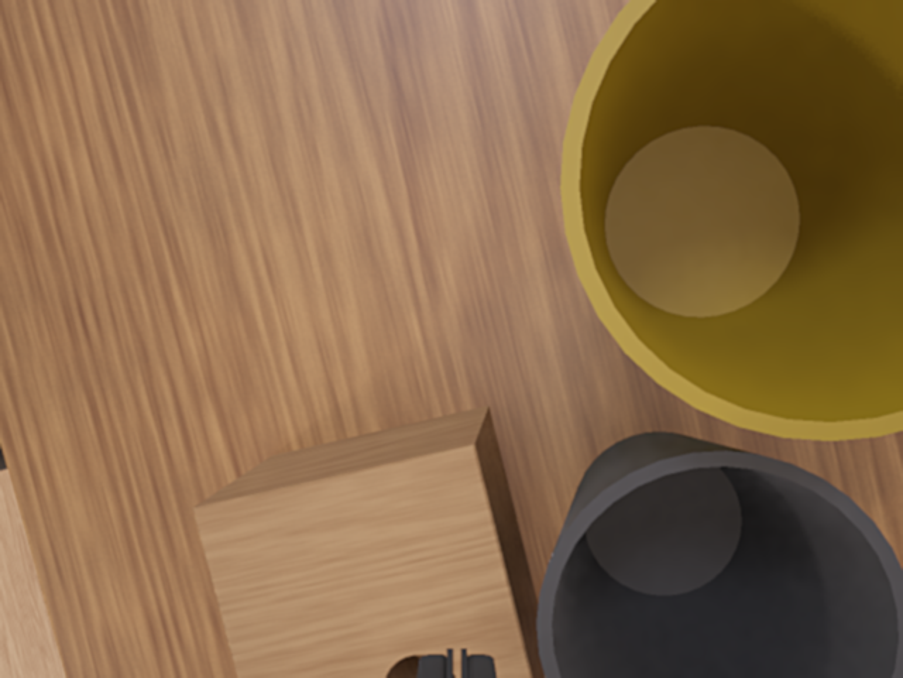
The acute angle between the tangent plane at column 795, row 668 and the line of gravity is 8 degrees.
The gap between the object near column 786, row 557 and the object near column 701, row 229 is 11 mm.
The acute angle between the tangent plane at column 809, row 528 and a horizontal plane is 82 degrees.
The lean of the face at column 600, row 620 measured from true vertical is 8 degrees.
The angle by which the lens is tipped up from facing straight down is 7 degrees.
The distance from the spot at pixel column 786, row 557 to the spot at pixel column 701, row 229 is 89 mm.
